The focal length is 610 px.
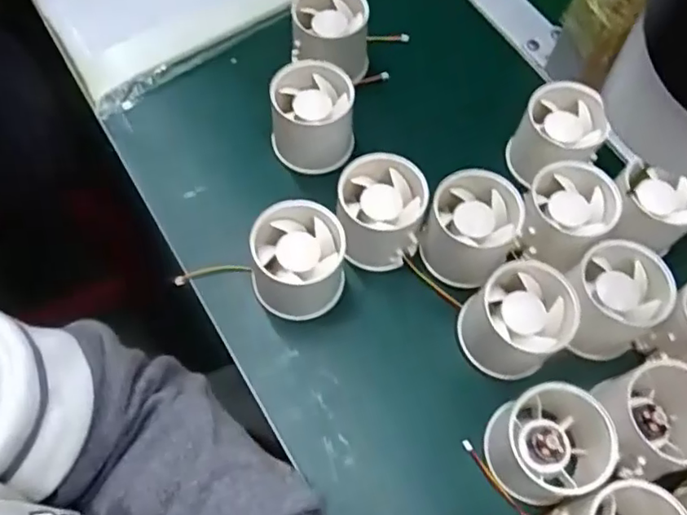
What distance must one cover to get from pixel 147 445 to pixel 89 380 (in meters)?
0.039

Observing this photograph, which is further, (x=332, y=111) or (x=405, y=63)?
(x=405, y=63)

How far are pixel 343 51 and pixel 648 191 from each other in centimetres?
21.7

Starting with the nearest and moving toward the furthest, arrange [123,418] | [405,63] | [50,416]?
[50,416], [123,418], [405,63]

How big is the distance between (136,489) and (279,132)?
8.84 inches

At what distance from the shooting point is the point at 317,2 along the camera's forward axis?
1.380ft

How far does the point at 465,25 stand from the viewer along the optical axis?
465 mm

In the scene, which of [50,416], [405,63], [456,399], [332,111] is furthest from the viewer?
[405,63]

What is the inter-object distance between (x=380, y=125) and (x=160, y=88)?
16.4 centimetres

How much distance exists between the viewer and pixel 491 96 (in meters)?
0.468

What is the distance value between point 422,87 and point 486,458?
0.271 meters

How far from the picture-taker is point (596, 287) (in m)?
0.338

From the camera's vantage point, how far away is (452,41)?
1.521 feet

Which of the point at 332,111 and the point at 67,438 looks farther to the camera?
the point at 332,111

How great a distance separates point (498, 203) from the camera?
0.358 meters

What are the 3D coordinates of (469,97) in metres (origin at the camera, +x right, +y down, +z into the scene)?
(0.096, -0.123, 0.467)

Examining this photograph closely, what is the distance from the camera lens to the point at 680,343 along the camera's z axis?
12.80 inches

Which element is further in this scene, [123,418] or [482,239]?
[482,239]

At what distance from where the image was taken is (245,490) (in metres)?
0.269

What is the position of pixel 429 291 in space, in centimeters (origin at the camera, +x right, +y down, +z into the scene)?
(5.3, 2.1, 37.6)

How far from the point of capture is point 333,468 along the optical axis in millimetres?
332

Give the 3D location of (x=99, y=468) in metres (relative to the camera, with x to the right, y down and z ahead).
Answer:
(-0.105, 0.091, 0.264)

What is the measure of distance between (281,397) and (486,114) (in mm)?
268
